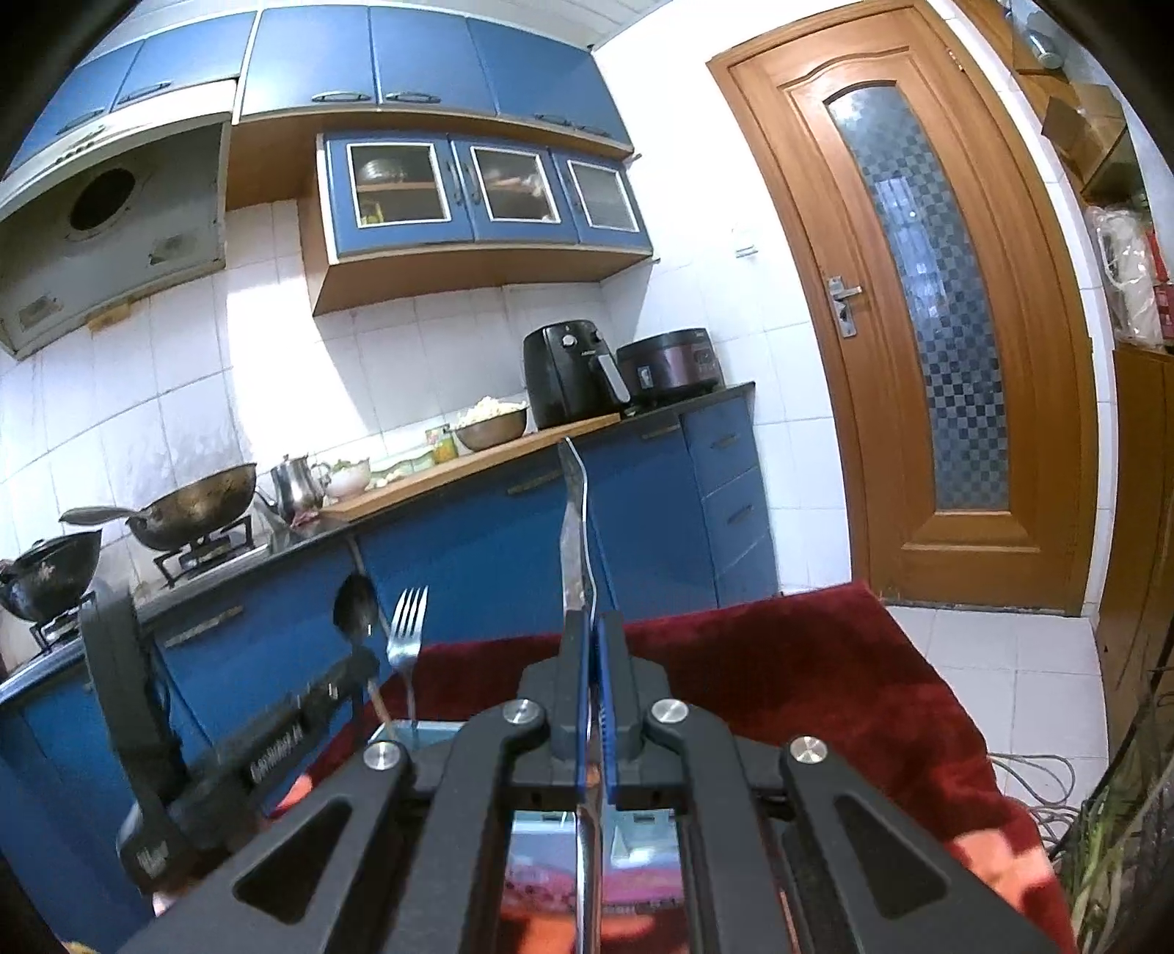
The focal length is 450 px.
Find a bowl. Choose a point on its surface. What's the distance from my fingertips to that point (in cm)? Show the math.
Where the fingertips would meet: pixel (591, 633), depth ≈ 12.9 cm
Bowl: pixel (483, 435), depth ≈ 102.5 cm
Ahead = object depth - fingertip depth = 102.5 - 12.9 = 89.6 cm
Right of the fingertips ≈ -24.6 cm
Down from the fingertips ≈ -20.9 cm
Total distance = √(ahead² + right² + down²) = √(89.6² + (-24.6)² + (-20.9)²) = 95.2 cm
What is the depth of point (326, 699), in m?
0.17
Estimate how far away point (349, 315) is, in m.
1.04
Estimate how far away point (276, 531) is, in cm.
84.6
